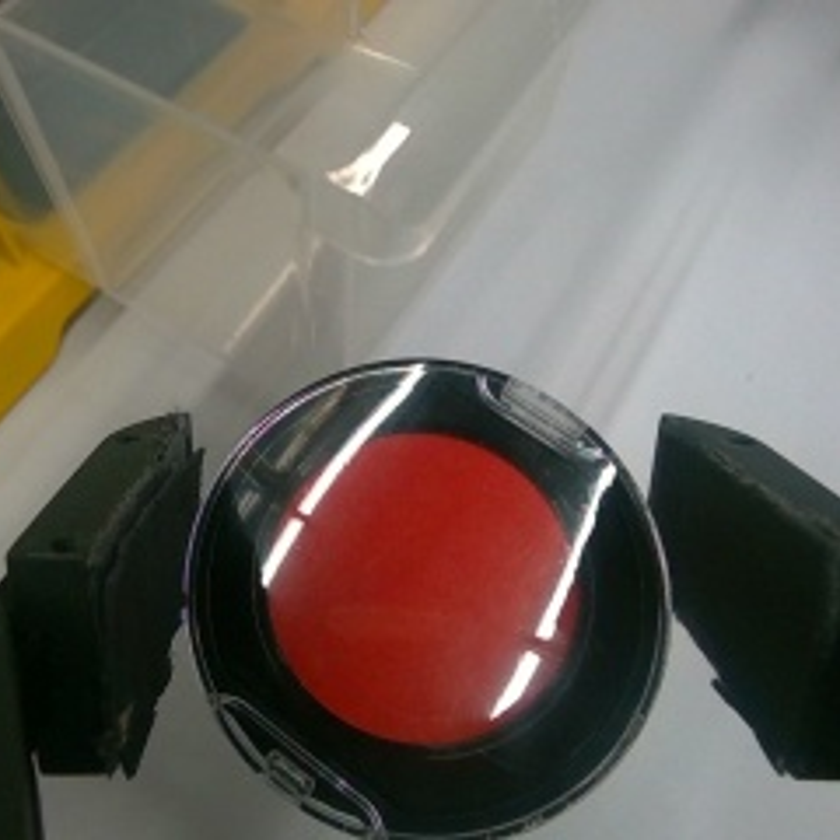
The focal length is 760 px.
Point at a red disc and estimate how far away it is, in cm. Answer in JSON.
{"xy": [414, 561], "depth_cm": 8.3}
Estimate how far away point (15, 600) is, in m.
0.066
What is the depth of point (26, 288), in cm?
19.4
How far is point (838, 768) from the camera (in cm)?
6.9
